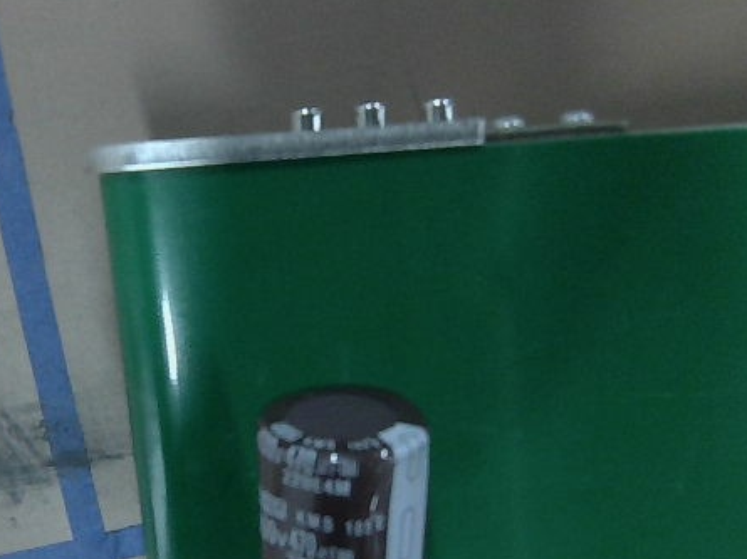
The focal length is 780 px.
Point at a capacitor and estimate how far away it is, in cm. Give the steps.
Location: (341, 450)
Opposite edges: (262, 547), (422, 547)
Span in pixels = 422 - 262 = 160 px
Physical span ≈ 2.9 cm
Depth = focal length × physical span / span in pixels = 780 × 2.9 / 160 = 14.1 cm
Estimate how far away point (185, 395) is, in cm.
16.8
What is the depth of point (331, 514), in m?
0.133
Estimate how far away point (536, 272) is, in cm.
17.4
